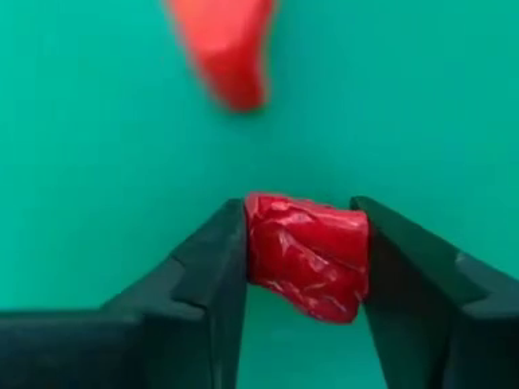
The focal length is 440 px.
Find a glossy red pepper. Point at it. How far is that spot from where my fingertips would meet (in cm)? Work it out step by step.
Where the fingertips would meet: at (291, 224), depth: about 10.9 cm
Glossy red pepper: at (308, 237), depth: about 9.2 cm
Ahead = object depth - fingertip depth = 9.2 - 10.9 = -1.7 cm
Right of the fingertips: about 0.2 cm
Down from the fingertips: about 0.0 cm
Total distance = sqrt(ahead^2 + right^2 + down^2) = sqrt((-1.7)^2 + 0.2^2 + 0.0^2) = 1.7 cm
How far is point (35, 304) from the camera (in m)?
0.12
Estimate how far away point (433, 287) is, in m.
0.07
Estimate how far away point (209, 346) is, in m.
0.06
